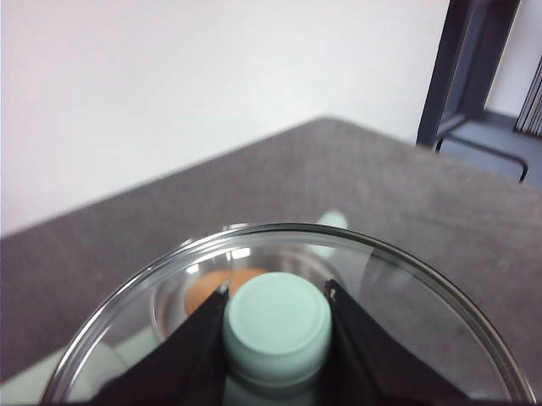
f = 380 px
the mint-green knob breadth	2.8 centimeters
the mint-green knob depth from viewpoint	10.1 centimeters
